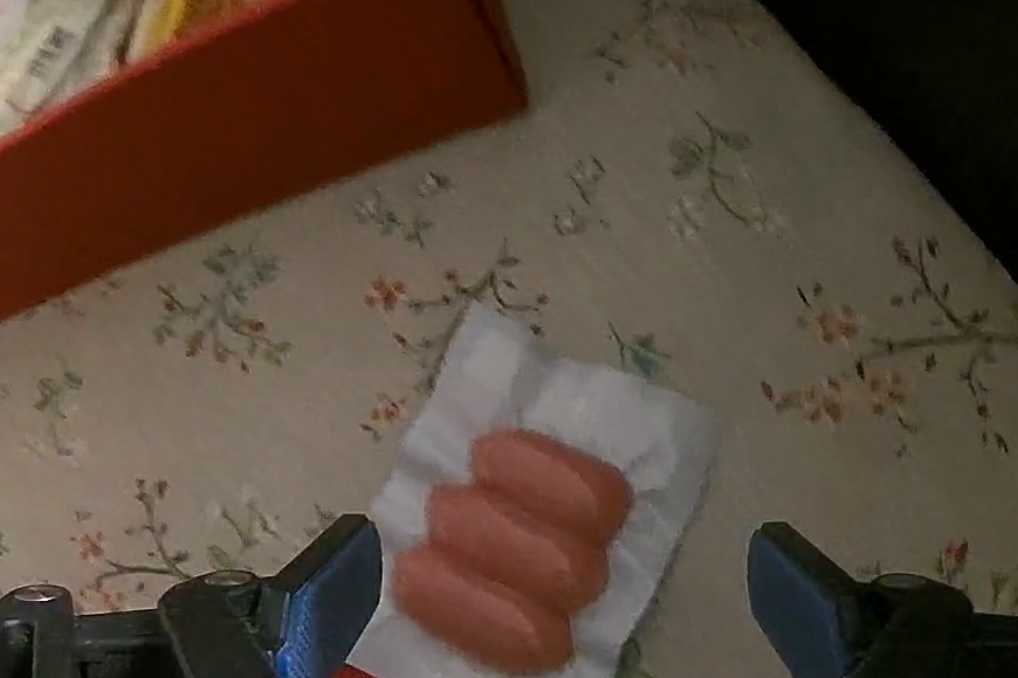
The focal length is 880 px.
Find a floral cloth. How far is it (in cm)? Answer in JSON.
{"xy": [692, 214], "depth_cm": 21.9}
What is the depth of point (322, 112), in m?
0.222
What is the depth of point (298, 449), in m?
0.222
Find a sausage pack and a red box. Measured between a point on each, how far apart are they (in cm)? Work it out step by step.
Sausage pack: at (536, 504), depth ≈ 19.1 cm
Red box: at (386, 55), depth ≈ 20.8 cm
Offset in the image plane ≈ 11.4 cm
Depth offset = 20.8 − 19.1 = 1.7 cm
Total distance = √(offset in the image plane² + depth offset²) = √(11.4² + 1.7²) = 11.5 cm
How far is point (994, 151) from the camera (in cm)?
17.0
